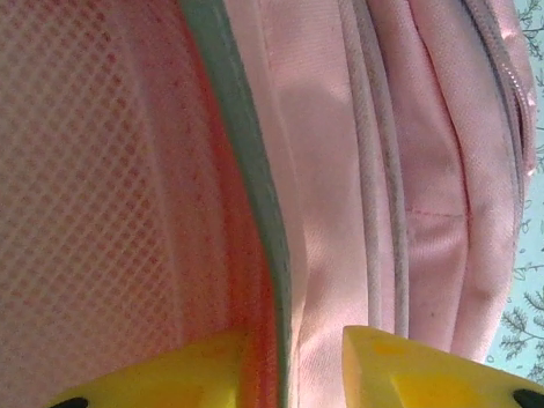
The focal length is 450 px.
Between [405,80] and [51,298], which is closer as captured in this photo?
[51,298]

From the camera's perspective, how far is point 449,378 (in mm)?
71

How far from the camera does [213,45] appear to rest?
0.07m

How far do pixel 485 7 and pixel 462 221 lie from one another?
62 millimetres

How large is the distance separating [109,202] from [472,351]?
0.398 feet

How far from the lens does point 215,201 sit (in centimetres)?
9.4

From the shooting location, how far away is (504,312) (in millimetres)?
258

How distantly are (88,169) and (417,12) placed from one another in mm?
90

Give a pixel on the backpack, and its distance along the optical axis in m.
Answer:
(416,158), 0.127 m

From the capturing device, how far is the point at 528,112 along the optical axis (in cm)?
13.7

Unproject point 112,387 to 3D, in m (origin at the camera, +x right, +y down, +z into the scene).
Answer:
(-0.024, 0.028, 0.070)

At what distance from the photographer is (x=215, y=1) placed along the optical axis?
2.88 inches

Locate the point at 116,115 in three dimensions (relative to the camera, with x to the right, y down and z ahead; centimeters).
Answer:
(-3.1, -1.8, 9.0)

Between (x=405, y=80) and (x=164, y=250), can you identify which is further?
(x=405, y=80)

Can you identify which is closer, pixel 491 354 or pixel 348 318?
pixel 348 318

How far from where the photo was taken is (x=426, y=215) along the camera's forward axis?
132mm

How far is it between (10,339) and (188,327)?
3.5 centimetres

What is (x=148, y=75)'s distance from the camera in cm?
8.8
